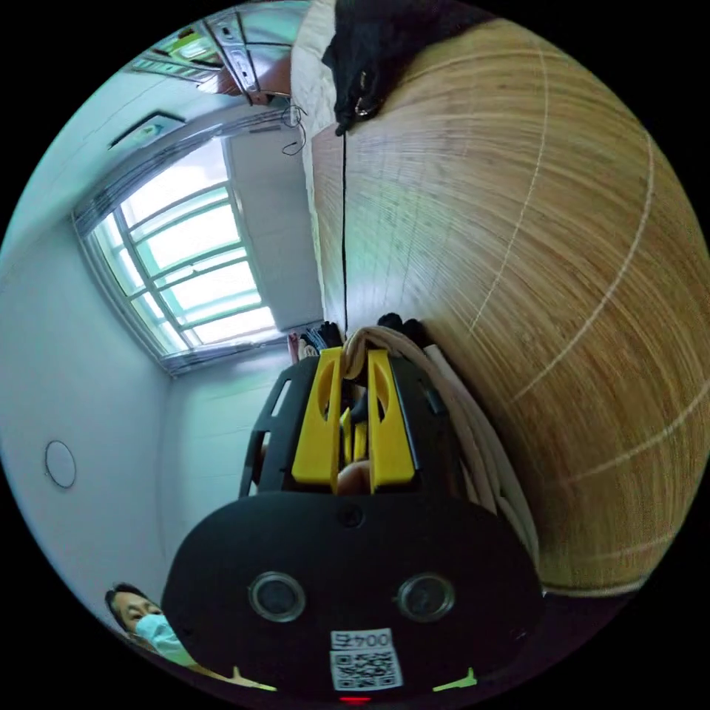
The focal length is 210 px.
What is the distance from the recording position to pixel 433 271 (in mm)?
194

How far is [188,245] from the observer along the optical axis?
61.32 inches

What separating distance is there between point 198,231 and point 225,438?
2.409 m

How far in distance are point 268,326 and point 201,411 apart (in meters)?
1.559

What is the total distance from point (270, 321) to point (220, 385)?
1.175m

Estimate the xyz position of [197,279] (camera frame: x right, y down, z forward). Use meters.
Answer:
(-1.915, -0.969, 1.913)

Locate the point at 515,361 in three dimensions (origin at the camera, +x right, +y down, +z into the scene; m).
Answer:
(0.111, 0.000, 0.121)

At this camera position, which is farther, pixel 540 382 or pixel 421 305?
pixel 421 305

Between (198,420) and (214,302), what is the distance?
1602 mm

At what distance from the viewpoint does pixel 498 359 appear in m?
0.138

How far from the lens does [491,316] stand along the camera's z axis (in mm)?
136

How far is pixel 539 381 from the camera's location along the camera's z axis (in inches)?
4.02

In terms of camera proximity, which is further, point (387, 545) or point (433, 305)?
point (433, 305)

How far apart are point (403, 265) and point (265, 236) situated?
2.109 metres

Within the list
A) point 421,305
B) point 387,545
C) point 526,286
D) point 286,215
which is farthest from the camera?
point 286,215

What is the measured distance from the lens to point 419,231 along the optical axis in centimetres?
19.6

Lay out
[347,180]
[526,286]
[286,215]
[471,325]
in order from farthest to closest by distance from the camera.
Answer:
[286,215] > [347,180] > [471,325] > [526,286]

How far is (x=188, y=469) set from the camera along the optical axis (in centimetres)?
188.6

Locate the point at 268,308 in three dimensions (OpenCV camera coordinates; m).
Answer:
(-1.154, -0.676, 2.467)

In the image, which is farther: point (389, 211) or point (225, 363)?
point (225, 363)

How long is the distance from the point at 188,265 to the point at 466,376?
2712 millimetres

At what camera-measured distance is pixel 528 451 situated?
0.372 ft

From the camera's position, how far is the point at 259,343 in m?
2.713
